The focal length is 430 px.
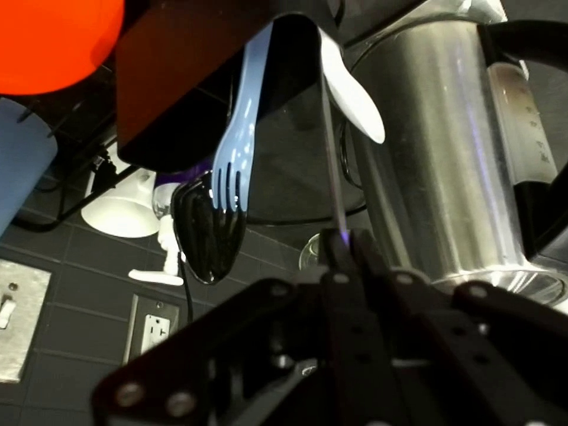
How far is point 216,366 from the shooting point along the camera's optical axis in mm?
93

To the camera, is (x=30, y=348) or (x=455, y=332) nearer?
(x=455, y=332)

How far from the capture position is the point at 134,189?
433 mm

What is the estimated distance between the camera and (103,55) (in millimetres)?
324

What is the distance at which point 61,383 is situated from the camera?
0.424 m

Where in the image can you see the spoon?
[354, 95]

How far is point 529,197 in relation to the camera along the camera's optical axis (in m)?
0.279

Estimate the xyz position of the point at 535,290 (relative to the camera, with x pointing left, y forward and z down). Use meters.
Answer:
(-0.166, 0.294, 0.051)

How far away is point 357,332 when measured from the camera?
0.095 m

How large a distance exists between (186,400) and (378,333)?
0.042 meters

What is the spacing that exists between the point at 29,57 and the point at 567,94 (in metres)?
0.502

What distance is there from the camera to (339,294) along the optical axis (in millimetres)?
118

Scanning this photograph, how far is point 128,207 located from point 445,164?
12.90 inches

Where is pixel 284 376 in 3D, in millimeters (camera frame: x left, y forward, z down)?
(0, 119, 45)

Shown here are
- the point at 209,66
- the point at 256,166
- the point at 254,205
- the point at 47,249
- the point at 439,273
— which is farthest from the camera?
the point at 254,205

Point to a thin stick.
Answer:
(333, 160)

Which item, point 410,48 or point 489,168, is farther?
point 410,48

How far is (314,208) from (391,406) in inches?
22.69

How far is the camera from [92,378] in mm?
448
